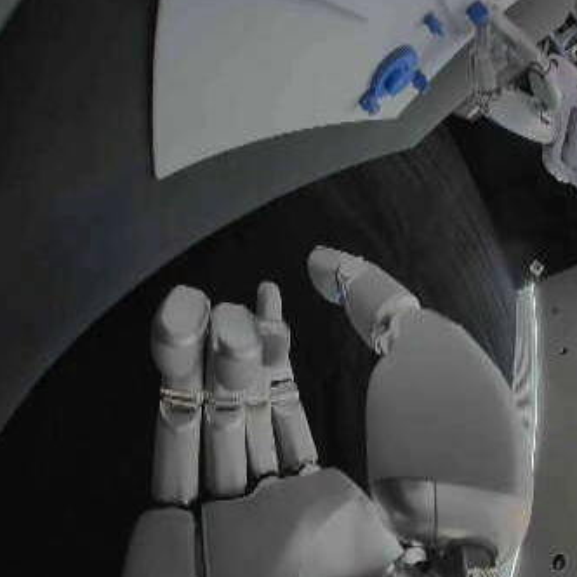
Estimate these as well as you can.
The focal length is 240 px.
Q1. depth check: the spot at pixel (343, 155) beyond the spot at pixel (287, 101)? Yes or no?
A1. yes

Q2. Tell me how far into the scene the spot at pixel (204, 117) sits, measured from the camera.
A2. ~14.1 centimetres

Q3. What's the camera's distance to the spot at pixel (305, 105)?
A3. ~20.0 centimetres

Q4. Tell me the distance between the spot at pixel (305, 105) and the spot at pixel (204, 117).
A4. ~10.2 centimetres

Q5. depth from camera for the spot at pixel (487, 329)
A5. ~147.3 centimetres

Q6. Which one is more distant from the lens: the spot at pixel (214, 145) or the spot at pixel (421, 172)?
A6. the spot at pixel (421, 172)

